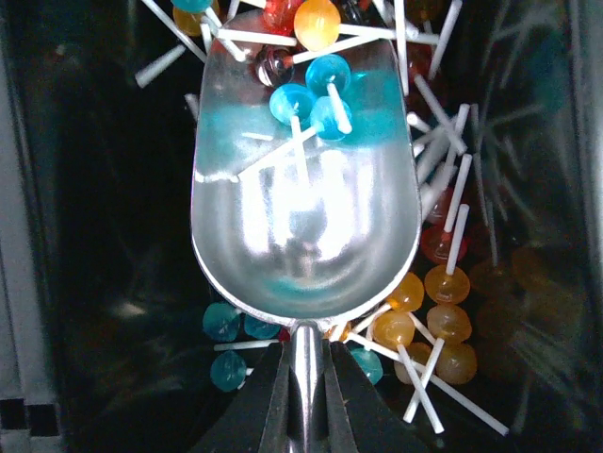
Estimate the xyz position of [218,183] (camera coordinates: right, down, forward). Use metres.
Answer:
(-0.025, -0.013, 0.106)

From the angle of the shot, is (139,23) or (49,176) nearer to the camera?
(49,176)

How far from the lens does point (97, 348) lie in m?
0.083

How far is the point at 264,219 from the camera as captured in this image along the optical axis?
4.22 inches

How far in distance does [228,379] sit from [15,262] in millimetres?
85

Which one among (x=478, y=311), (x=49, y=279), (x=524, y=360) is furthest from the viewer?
(x=478, y=311)

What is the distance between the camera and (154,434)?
3.93 inches

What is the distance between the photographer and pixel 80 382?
0.251ft

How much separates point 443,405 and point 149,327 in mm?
96

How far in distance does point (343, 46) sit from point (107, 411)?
0.397 ft

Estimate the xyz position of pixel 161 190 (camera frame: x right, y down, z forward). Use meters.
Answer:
(-0.045, -0.012, 0.115)

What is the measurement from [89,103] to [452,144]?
10.6 cm

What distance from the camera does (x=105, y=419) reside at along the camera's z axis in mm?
83

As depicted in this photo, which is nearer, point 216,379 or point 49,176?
point 49,176

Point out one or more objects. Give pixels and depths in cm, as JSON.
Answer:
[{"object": "black bin", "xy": [94, 236], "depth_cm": 8.5}, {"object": "silvery metal scoop", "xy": [306, 217], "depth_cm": 10.8}]

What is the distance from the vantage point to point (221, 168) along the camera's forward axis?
109 millimetres

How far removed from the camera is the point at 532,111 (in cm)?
8.1

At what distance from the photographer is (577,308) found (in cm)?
7.3
